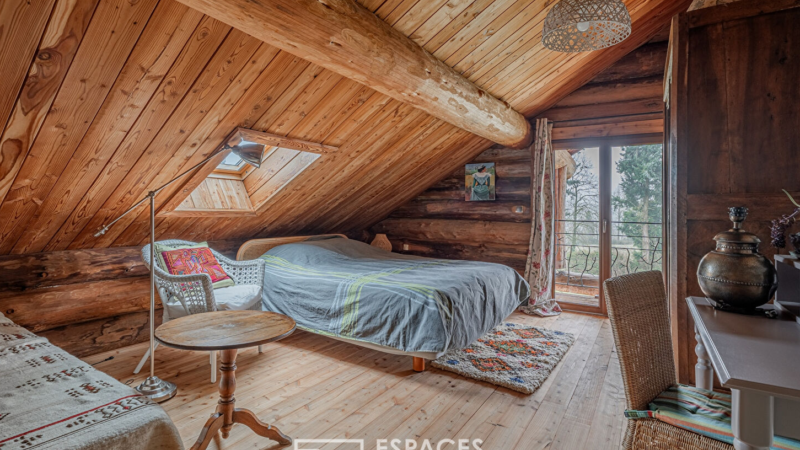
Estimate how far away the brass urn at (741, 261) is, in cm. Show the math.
Edge pixels: (737, 206), (737, 312)
Actual size ≈ 36.8 cm
Size in pixels = 312 - 206 = 106 px
Focal length ≈ 400 px
Distance from the camera = focal length × actual size / size in pixels = 400 × 36.8 / 106 = 138.9 cm
